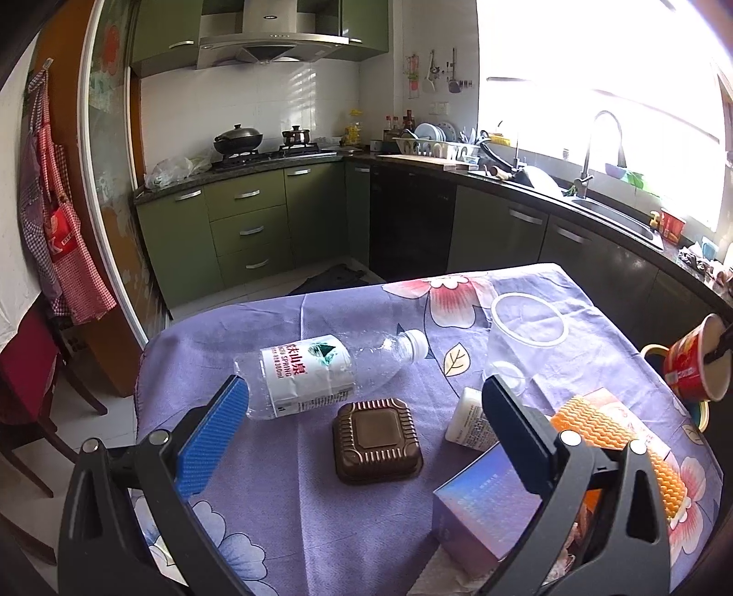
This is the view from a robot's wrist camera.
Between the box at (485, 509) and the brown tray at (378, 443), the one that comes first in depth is the box.
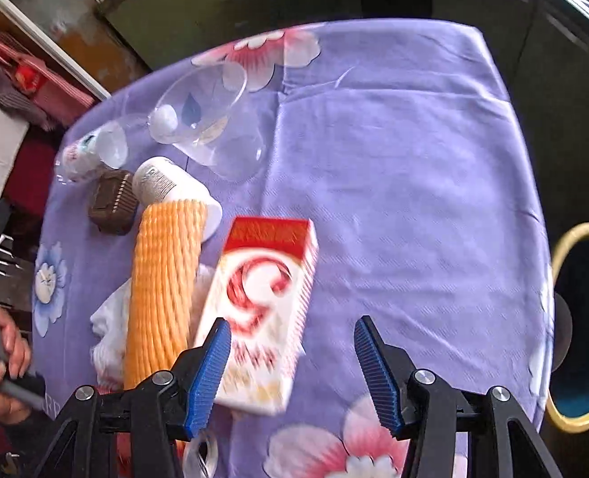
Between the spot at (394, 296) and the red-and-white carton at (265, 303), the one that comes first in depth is the red-and-white carton at (265, 303).
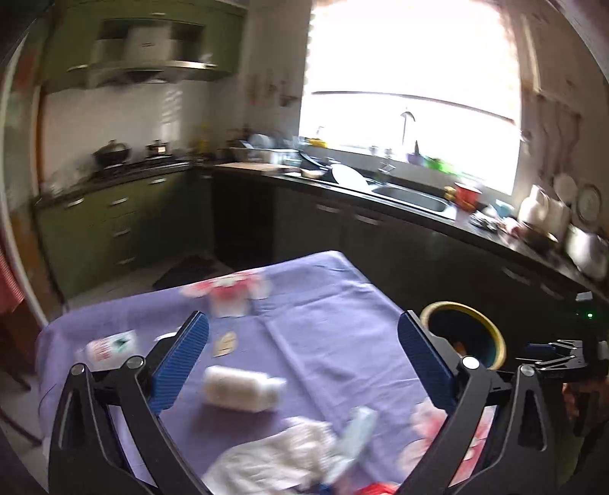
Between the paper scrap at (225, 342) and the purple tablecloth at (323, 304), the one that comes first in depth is the paper scrap.
